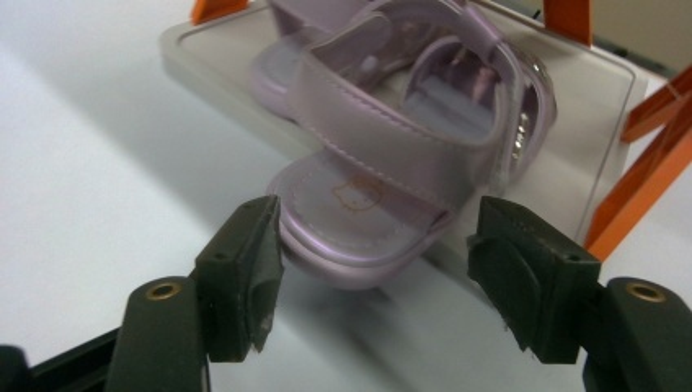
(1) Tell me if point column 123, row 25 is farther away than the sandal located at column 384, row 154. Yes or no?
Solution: Yes.
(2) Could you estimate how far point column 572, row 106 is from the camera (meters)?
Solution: 0.222 meters, roughly.
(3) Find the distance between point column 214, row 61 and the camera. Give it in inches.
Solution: Estimated at 7.5 inches.
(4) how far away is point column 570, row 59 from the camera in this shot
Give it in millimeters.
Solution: That's 264 millimeters.
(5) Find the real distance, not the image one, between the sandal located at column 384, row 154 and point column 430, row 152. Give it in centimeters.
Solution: ~1.6 centimeters
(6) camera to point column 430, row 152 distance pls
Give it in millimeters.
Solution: Maybe 93 millimeters.
